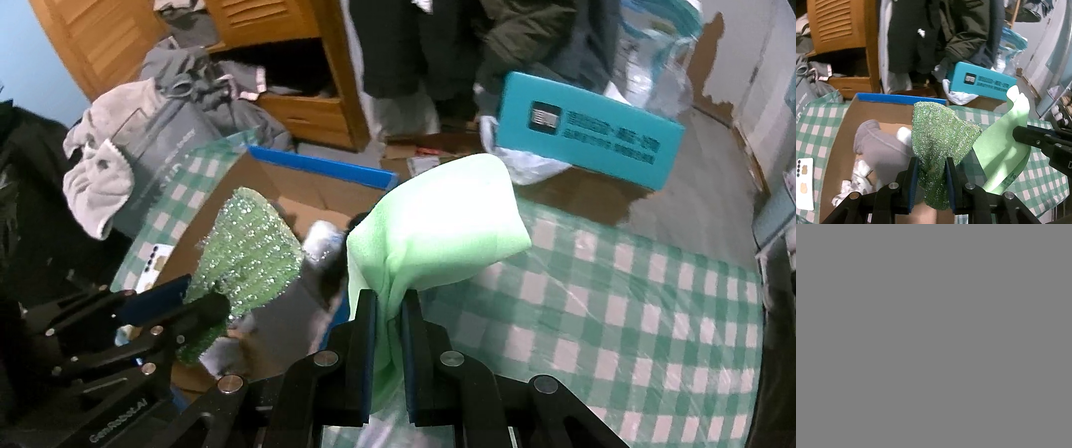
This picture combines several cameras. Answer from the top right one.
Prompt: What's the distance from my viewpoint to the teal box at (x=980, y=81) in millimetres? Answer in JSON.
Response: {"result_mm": 560}

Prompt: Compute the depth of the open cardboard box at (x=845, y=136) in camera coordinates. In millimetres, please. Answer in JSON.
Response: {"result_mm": 237}

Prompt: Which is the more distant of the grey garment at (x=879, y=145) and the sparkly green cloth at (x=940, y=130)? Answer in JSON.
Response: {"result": "grey garment"}

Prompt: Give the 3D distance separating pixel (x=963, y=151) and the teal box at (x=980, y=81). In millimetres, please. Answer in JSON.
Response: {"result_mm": 502}

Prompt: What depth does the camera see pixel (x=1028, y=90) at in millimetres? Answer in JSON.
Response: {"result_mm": 1488}

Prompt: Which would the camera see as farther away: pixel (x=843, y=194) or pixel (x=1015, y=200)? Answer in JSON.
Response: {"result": "pixel (x=843, y=194)"}

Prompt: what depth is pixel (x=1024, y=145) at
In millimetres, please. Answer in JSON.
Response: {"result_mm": 134}

